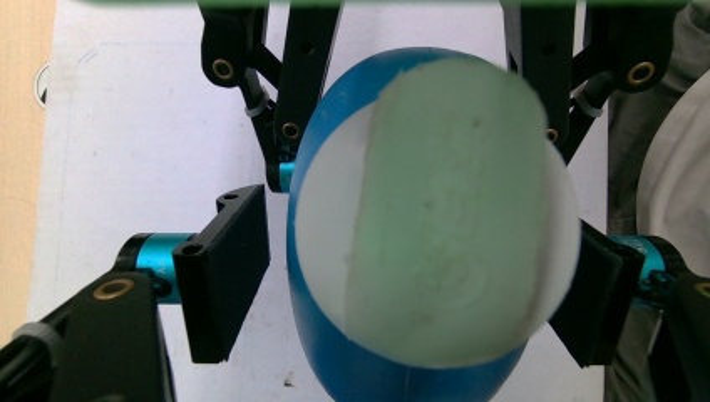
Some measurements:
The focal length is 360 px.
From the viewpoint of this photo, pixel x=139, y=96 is 33.5 cm away.
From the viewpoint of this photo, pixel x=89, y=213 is 33.3 cm away.
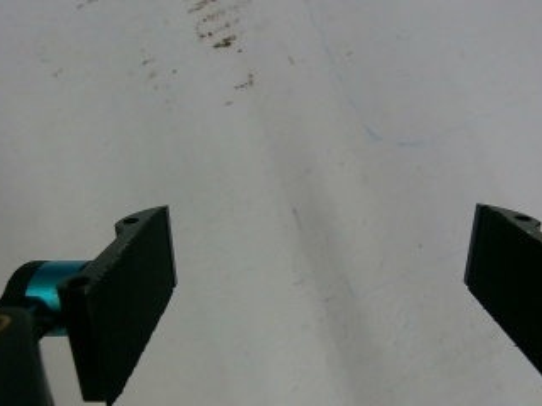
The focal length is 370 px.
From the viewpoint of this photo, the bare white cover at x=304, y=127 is 24.5 cm away.
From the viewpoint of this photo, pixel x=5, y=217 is 25.3 cm away.
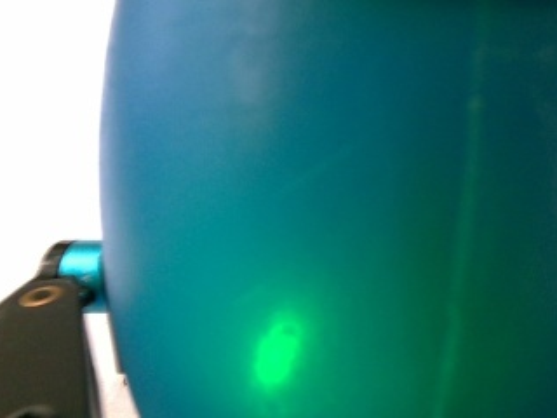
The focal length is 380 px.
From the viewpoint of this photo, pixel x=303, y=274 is 5.9 cm away.
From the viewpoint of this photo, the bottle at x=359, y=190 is 5.8 cm away.
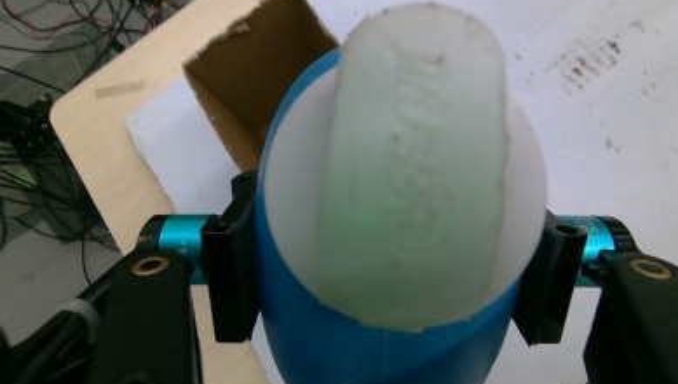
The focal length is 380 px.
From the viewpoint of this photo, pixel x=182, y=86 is 44.9 cm away.
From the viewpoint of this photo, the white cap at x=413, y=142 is 5.8 cm away.
